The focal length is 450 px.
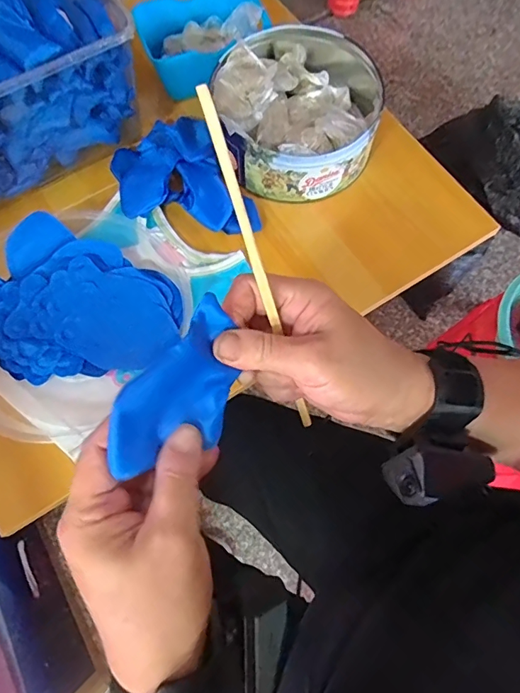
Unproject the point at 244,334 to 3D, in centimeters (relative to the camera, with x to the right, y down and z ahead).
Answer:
(-0.9, -0.7, 25.4)

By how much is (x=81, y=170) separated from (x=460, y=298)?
0.793 metres

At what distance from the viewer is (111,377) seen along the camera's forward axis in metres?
0.447

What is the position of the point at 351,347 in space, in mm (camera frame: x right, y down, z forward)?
(50, 1, 250)

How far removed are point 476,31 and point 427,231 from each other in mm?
1079

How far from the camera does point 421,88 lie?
1.168m

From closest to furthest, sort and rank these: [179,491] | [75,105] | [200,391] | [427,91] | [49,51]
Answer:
[179,491], [200,391], [49,51], [75,105], [427,91]

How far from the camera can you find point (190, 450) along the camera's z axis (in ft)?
0.797

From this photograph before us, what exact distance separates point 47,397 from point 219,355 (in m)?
0.266

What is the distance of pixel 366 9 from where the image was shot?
4.109ft

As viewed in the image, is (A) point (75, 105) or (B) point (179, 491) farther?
(A) point (75, 105)

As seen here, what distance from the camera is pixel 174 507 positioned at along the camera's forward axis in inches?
8.72

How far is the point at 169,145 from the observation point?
0.511m

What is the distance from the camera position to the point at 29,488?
1.354 ft

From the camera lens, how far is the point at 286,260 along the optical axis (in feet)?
1.630

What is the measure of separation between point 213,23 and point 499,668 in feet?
2.178

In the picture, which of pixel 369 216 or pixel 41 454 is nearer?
pixel 41 454

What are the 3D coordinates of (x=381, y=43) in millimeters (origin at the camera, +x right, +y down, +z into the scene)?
(329, -821, 1221)

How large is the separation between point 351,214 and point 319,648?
42.9 cm

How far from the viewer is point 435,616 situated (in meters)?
0.252

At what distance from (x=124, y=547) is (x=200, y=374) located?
0.305 ft

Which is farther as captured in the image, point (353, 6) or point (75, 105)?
point (353, 6)

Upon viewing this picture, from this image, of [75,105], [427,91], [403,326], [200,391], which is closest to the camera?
[200,391]
